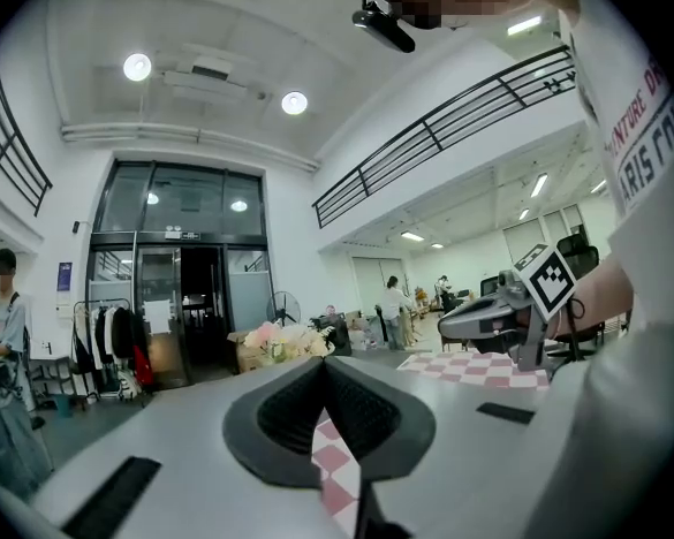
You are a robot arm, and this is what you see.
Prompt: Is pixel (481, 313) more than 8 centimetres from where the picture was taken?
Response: yep

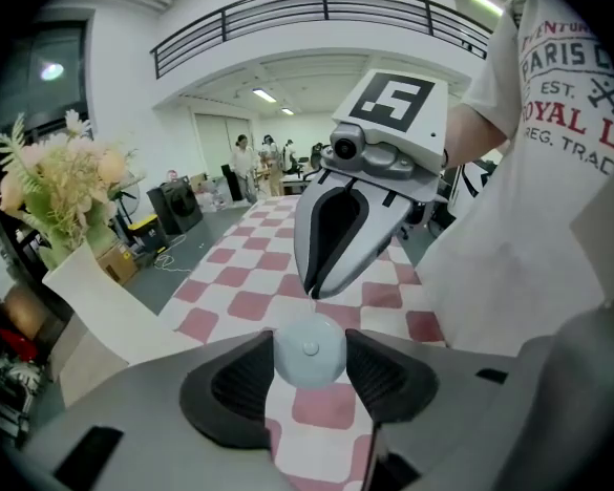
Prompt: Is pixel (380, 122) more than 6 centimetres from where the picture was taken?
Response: yep

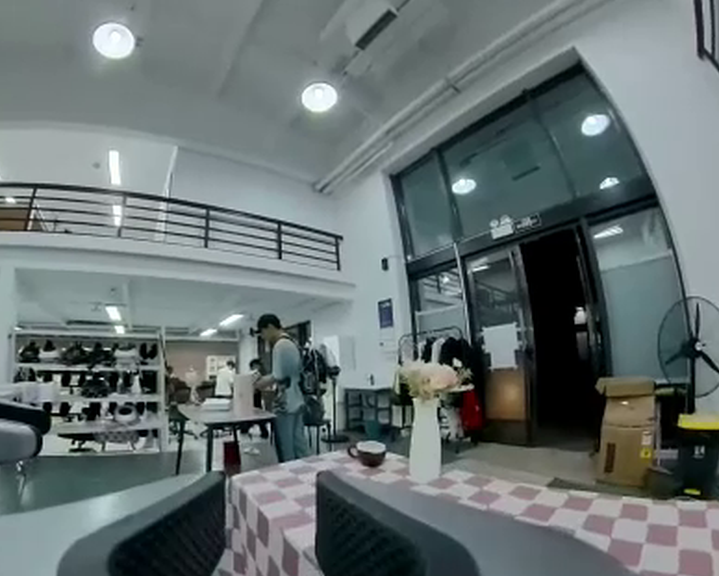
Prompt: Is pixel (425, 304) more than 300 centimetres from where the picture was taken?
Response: yep

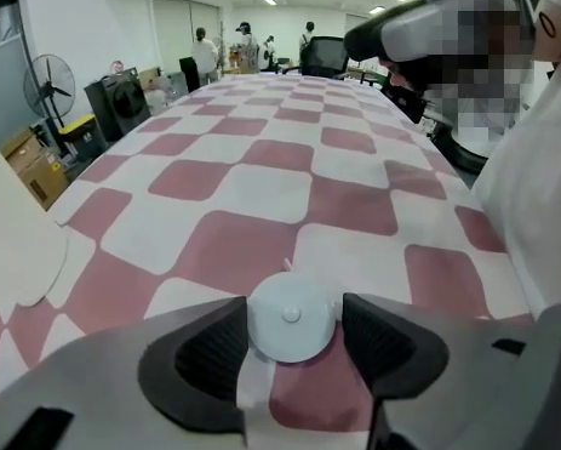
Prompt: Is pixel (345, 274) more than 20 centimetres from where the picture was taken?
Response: nope

